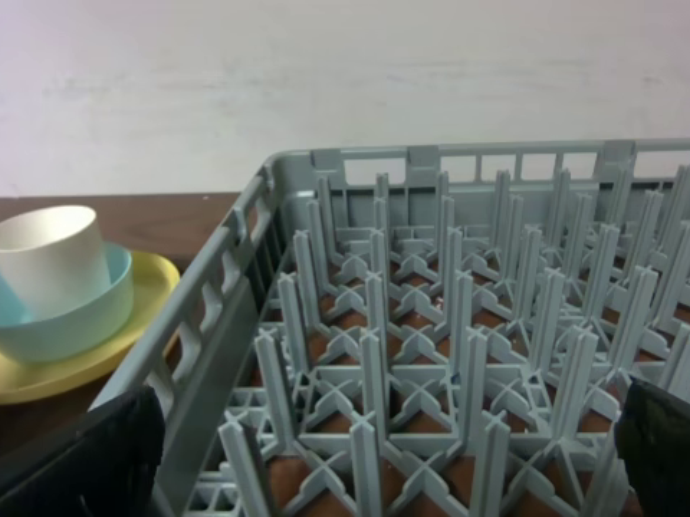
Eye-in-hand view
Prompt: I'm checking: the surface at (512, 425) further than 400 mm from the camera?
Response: Nope

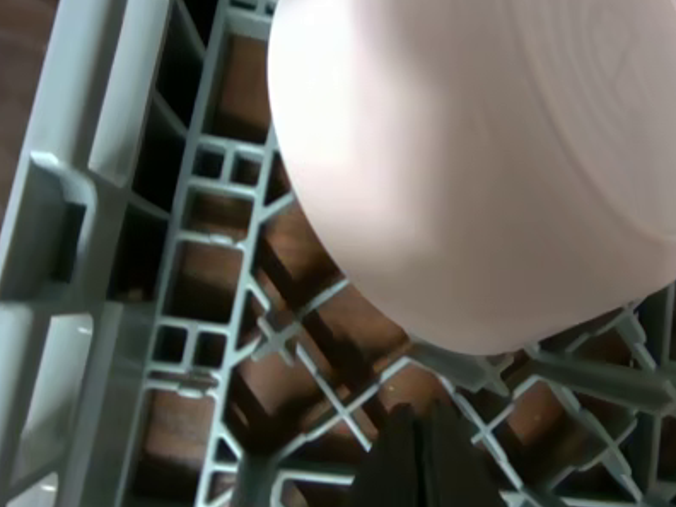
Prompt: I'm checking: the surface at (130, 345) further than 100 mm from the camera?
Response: Yep

